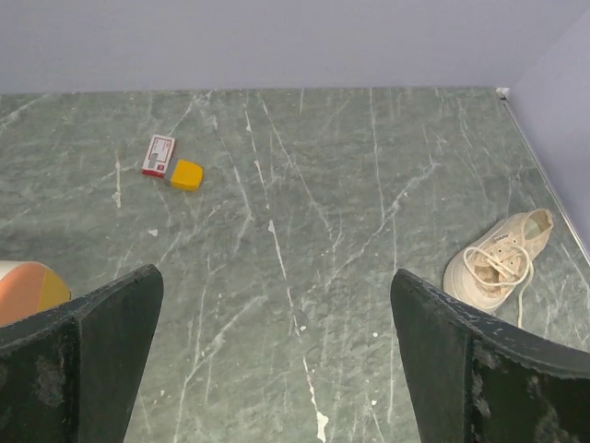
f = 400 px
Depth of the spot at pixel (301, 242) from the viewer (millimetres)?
approx. 638 mm
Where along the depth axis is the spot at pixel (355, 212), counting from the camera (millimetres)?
approx. 686 mm
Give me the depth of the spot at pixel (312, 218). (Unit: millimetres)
approx. 662 mm
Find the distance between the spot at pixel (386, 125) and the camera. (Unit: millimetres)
approx. 793 mm
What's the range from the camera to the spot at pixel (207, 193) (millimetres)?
approx. 636 mm
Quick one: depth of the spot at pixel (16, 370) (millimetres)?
approx. 69 mm
